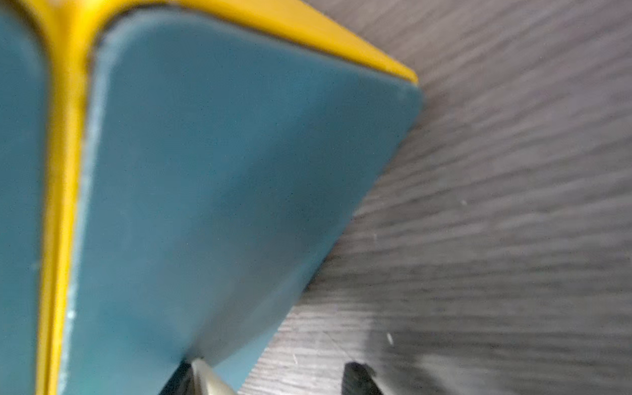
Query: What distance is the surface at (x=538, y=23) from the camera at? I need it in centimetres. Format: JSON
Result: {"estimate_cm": 7.1}
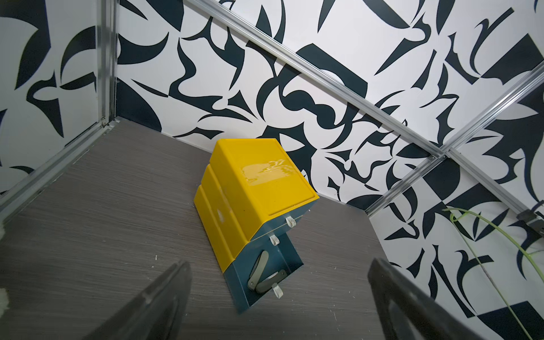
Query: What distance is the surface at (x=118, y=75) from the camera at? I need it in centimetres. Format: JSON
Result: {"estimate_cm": 56.6}
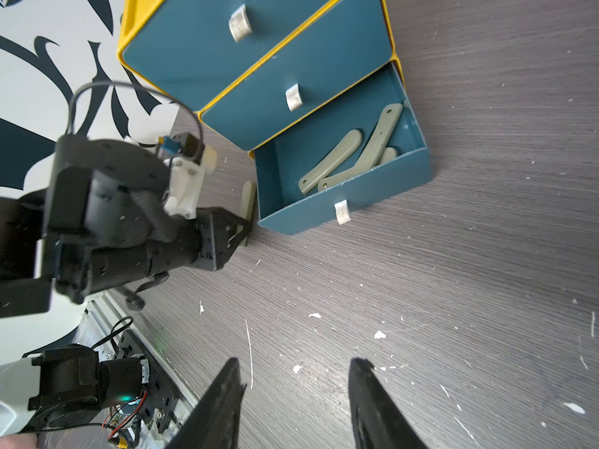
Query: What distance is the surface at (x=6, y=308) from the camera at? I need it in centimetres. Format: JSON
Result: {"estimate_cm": 17.8}
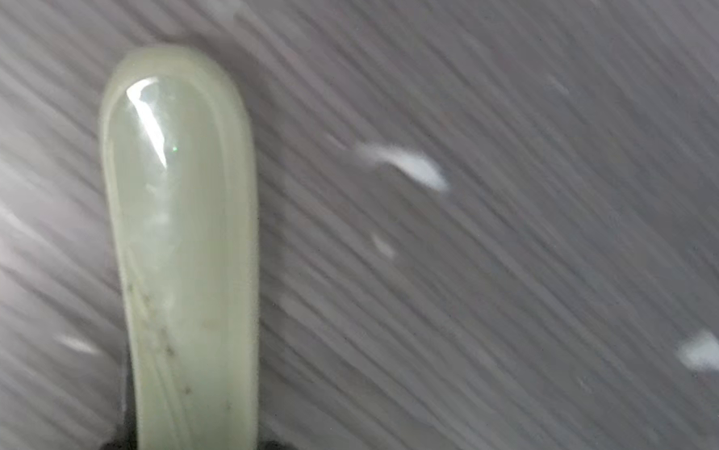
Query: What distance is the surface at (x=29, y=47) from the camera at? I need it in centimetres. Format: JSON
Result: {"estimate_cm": 7.2}
